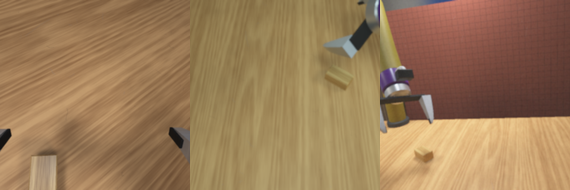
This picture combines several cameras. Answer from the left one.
Q: Gripper needs to face the block. What's the shift across and up/down (inches)? No need to be exact. Answer in JSON. Use signs: + is right and down.
A: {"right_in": -2, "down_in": 3}
